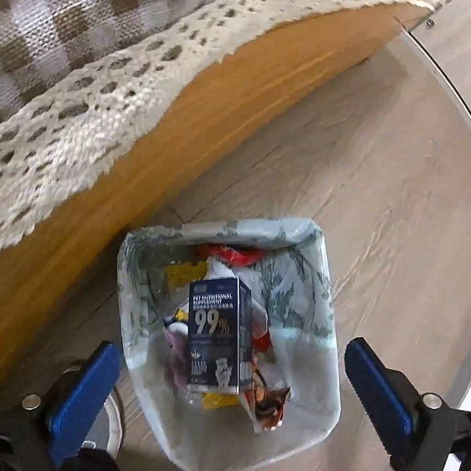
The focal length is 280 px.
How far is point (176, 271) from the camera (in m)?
0.376
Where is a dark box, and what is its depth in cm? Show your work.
Pixel: (220, 304)
Edge pixels: (219, 278), (219, 392)
Size in the image = 392 - 278 = 114 px
Actual size ≈ 12.7 cm
Depth = focal length · actual size / size in the image = 280 · 12.7 / 114 = 31.2 cm
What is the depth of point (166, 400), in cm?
28.3
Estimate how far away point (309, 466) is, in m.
0.477
